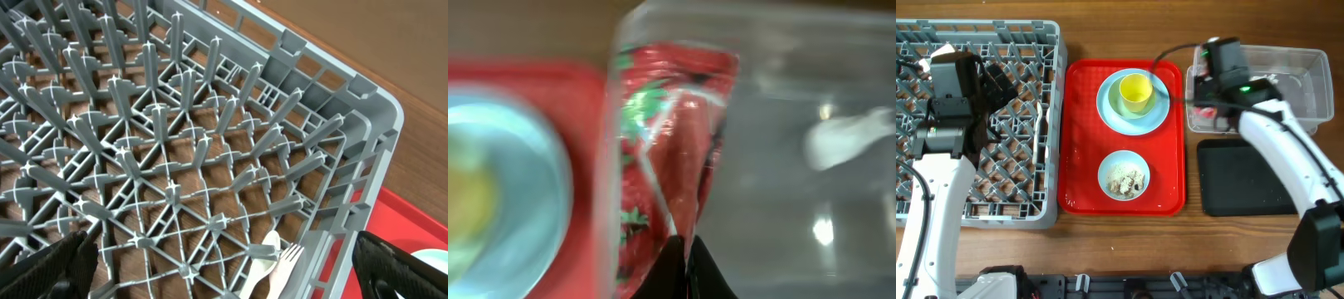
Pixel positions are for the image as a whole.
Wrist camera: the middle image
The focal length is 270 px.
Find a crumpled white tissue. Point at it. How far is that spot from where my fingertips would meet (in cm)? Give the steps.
Where the fingertips would meet: pixel (684, 247), depth ≈ 9.5 cm
Crumpled white tissue: pixel (848, 132), depth ≈ 21.7 cm
Ahead = object depth - fingertip depth = 21.7 - 9.5 = 12.2 cm
Right of the fingertips ≈ 13.4 cm
Down from the fingertips ≈ -4.8 cm
Straight-line distance = √(ahead² + right² + down²) = √(12.2² + 13.4² + (-4.8)²) = 18.7 cm
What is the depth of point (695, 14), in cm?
26.8
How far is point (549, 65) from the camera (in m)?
0.24
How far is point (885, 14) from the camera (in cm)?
28.6
